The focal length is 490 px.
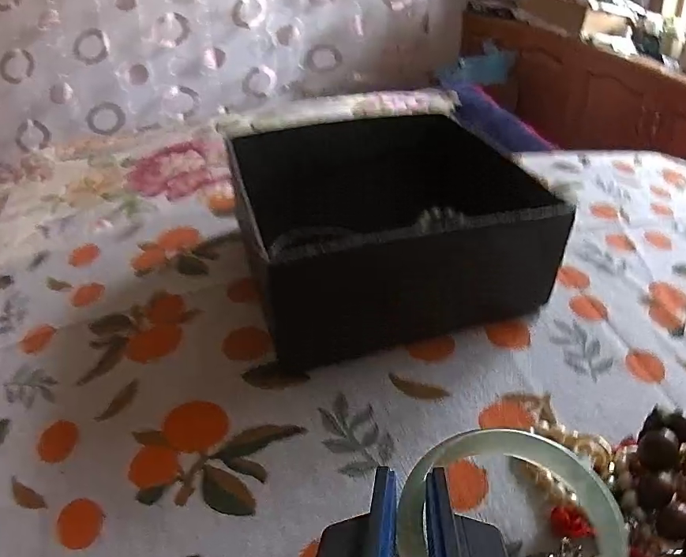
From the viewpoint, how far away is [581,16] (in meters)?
1.404

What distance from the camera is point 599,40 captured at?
1411mm

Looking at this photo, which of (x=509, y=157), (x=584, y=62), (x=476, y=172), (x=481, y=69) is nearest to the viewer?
(x=509, y=157)

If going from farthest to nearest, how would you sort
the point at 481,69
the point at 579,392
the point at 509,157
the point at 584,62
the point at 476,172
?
the point at 481,69, the point at 584,62, the point at 476,172, the point at 509,157, the point at 579,392

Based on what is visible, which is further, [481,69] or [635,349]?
[481,69]

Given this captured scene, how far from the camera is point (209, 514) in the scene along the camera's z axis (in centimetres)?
14.3

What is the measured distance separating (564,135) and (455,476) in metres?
1.781

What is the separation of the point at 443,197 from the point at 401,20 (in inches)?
78.72

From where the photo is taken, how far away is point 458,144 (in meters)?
0.259

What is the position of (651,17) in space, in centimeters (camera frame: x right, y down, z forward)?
(110.3, -107.2, 139.2)

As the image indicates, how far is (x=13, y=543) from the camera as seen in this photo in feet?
0.427

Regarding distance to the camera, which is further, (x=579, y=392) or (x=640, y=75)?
(x=640, y=75)

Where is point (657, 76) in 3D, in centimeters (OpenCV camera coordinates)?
(91.4, -67.2, 117.2)

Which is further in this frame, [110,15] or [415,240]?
[110,15]

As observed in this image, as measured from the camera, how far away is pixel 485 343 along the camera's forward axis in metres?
0.201

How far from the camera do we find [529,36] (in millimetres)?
1671

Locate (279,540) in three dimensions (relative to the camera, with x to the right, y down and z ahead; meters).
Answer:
(-0.022, 0.081, 0.136)

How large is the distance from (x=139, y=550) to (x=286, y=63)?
2.081m

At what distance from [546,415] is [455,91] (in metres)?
1.418

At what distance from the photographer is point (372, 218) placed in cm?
28.4

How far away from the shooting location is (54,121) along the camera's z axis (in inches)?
66.58

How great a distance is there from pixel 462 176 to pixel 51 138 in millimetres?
2037

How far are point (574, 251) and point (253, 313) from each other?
18.0 cm
